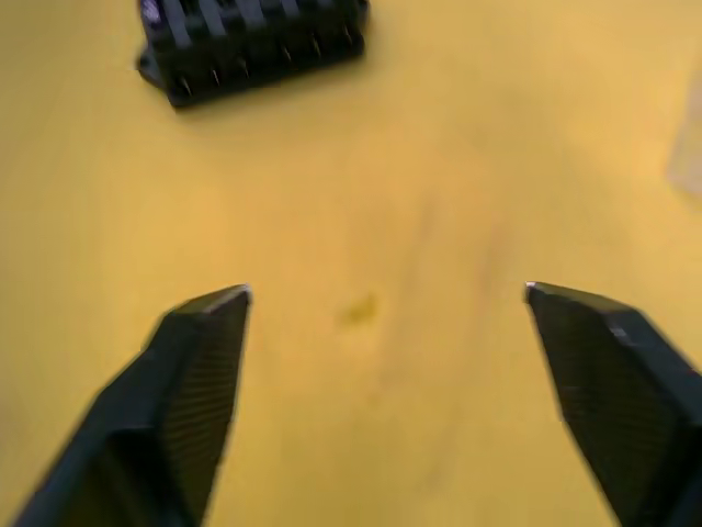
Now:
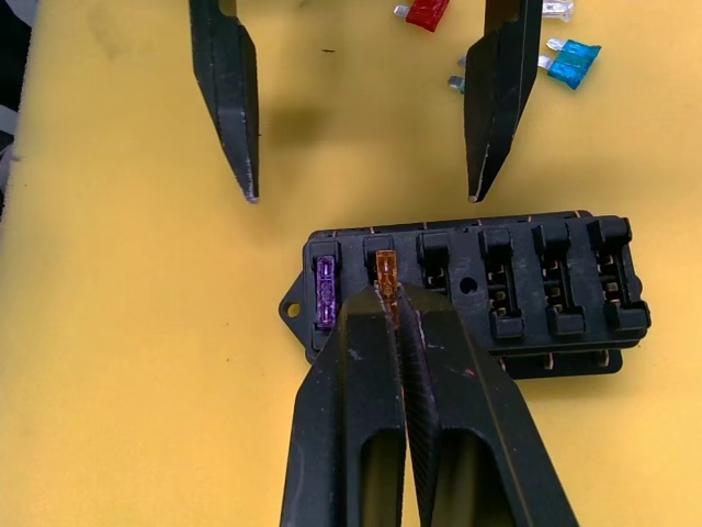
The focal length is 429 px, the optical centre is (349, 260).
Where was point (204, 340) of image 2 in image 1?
[92, 122]
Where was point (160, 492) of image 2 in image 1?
[79, 220]
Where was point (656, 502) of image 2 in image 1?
[410, 140]
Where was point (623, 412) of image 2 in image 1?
[383, 100]
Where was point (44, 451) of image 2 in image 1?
out of view
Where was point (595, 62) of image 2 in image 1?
out of view
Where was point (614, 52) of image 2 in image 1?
out of view
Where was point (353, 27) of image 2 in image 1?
out of view
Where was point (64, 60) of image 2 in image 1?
out of view
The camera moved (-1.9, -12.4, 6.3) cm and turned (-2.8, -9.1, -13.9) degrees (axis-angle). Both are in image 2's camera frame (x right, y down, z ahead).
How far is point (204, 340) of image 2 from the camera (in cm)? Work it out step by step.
Same point in image 1: (92, 122)
Lens distortion: small
Corrected for the turn = (92, 122) rotated by (2.8, 9.1, 13.9) degrees = (212, 62)
Parallax in y = 62 - 340 = -278 px
Pixels from centre = 62 - 260 = -198 px
Depth = (focal length * move down - pixels from centre * move ahead) / parallax = (429 * (-12.4) - (-198) * 6.3) / (-278) = (-5319.6 - (-1247.4)) / (-278) = -4072.2 / (-278) = 14.6 cm
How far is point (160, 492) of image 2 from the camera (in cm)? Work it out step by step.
Same point in image 1: (79, 220)
Lens distortion: small
Corrected for the turn = (79, 220) rotated by (2.8, 9.1, 13.9) degrees = (182, 151)
Parallax in y = 151 - 492 = -341 px
Pixels from centre = 151 - 260 = -109 px
Depth = (focal length * move down - pixels from centre * move ahead) / parallax = (429 * (-12.4) - (-109) * 6.3) / (-341) = (-5319.6 - (-686.7)) / (-341) = -4632.9 / (-341) = 13.6 cm
